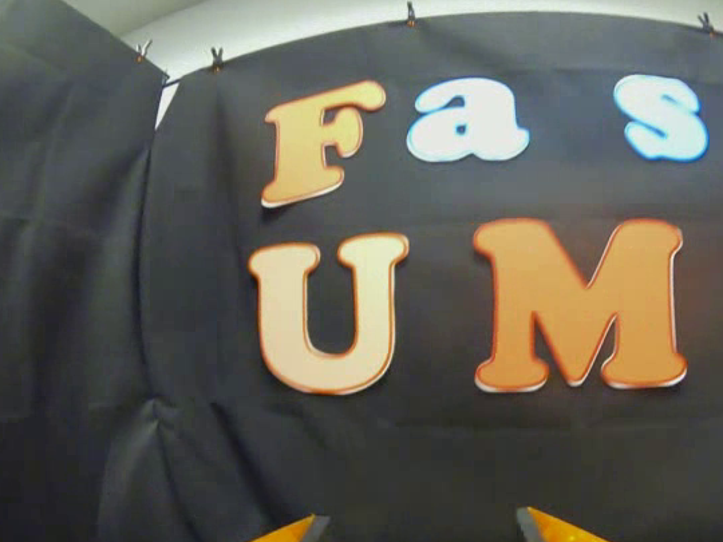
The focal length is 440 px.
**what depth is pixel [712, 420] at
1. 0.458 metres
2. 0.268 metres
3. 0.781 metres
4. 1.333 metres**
1

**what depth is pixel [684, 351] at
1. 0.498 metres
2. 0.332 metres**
1

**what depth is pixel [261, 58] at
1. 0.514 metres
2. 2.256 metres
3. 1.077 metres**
3

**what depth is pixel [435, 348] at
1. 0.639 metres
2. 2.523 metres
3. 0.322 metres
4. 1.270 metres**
1

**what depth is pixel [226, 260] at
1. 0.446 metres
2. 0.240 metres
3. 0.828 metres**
3

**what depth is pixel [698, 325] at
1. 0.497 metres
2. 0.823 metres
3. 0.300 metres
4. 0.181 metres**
1

